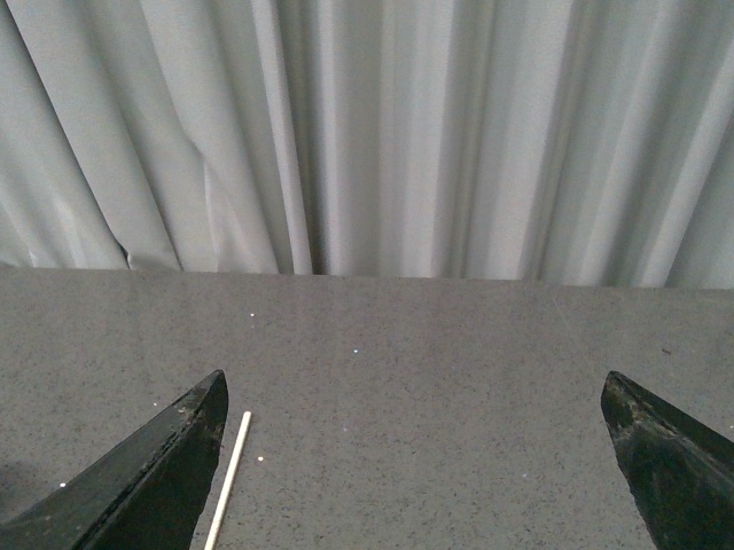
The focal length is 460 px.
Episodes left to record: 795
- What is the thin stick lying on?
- The thin stick is lying on a speckled grey surface.
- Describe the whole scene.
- A flat, speckled grey surface fills the lower part of the view, with a pleated light grey curtain behind it. One slender, pale stick lies on the surface left of centre, and two dark, textured gripper fingers reach in from the lower left and lower right. The rest of the surface is mostly bare, apart from a few small light specks.
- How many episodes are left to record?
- There are 795 episodes left to record.
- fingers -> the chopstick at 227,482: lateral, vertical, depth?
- left: 12.9 cm, then down: 27.7 cm, then forward: 17.4 cm
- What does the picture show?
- A pale, thin stick lies on a speckled grey surface in front of a light grey curtain, with dark gripper fingers at the lower edges.
